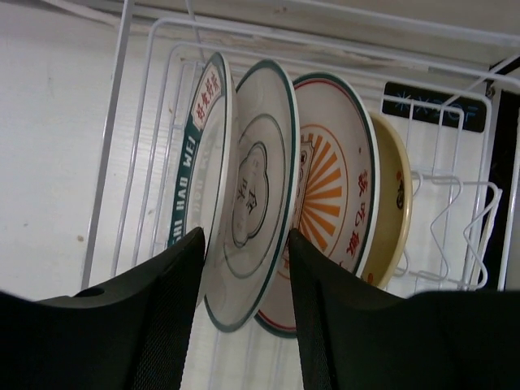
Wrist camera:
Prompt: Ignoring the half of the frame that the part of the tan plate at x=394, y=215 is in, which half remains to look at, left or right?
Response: left

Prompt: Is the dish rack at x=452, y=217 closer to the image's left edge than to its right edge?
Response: no

